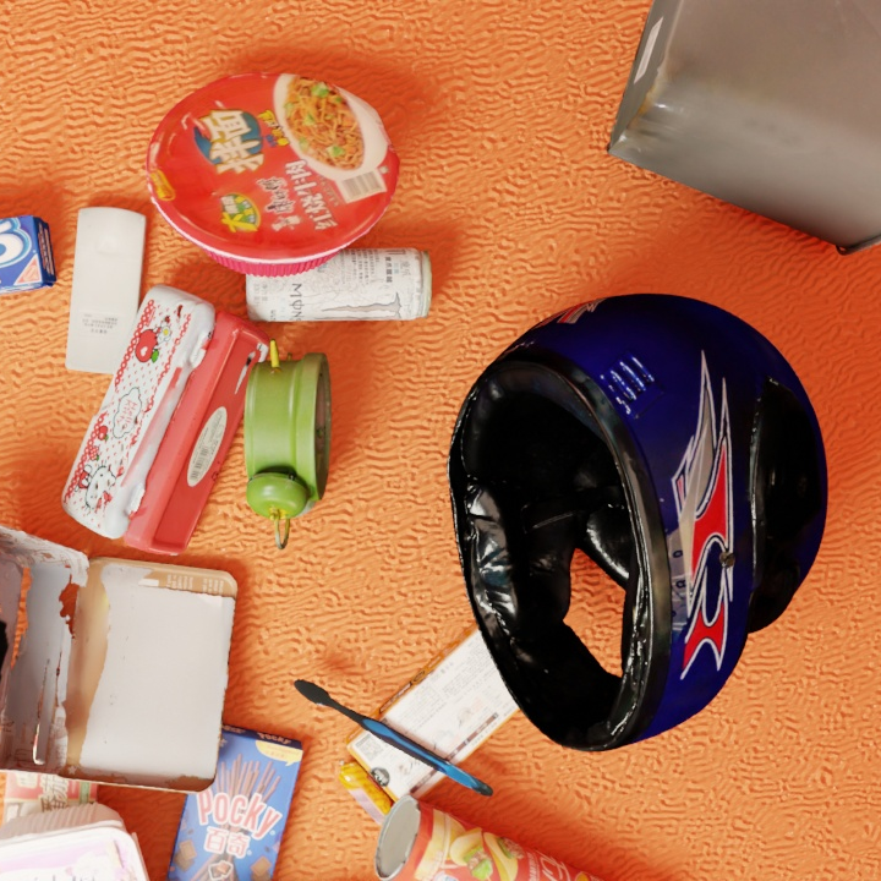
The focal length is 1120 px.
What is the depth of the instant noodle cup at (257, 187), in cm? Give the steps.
Opposite edges: (146, 174), (398, 174)
Real size across the view ≈ 19.5 cm
Size in pixels = 398 − 146 = 252 px
Distance = focal length × real size / size in pixels = 1120 × 19.5 / 252 = 86.7 cm
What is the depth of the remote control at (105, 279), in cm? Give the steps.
Opposite edges: (113, 207), (98, 372)
Real size across the view ≈ 13.6 cm
Size in pixels = √((113 − 98)² + (372 − 207)²) = 166 px
Distance = focal length × real size / size in pixels = 1120 × 13.6 / 166 = 91.8 cm
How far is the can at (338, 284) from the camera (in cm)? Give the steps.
Opposite edges: (245, 285), (431, 284)
Real size across the view ≈ 15.0 cm
Size in pixels = √((431 − 245)² + (285 − 284)²) = 186 px
Distance = focal length × real size / size in pixels = 1120 × 15.0 / 186 = 90.3 cm
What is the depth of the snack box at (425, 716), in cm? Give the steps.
Opposite edges: (372, 777), (496, 666)
Real size across the view ≈ 13.8 cm
Size in pixels = √((496 − 372)² + (777 − 666)²) = 166 px
Distance = focal length × real size / size in pixels = 1120 × 13.8 / 166 = 93.1 cm
